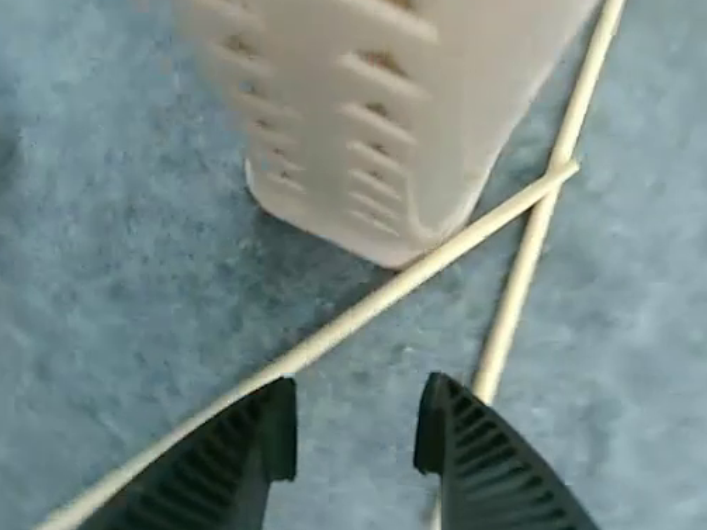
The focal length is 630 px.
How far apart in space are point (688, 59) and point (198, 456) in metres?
0.219

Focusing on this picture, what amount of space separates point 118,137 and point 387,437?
0.477ft

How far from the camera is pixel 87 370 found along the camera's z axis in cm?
20.9

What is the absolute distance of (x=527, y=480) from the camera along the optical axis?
0.098m

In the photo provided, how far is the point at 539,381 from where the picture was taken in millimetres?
200

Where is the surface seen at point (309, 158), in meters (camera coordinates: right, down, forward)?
(-0.010, -0.025, 0.151)

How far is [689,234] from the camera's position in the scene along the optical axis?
0.211m

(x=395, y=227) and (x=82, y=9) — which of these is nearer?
(x=395, y=227)

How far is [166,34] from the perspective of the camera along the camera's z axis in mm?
247

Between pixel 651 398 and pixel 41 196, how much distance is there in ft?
0.714

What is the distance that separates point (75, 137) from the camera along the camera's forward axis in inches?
9.30

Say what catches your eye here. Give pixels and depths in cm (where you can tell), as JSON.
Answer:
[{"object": "basket", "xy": [401, 70]}, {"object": "grey carpet", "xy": [48, 297], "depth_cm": 21.8}]

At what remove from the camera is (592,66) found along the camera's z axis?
0.747 feet

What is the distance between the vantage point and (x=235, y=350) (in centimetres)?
20.8

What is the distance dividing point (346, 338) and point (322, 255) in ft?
0.098

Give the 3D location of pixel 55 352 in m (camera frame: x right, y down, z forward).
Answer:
(-0.100, 0.029, 0.211)
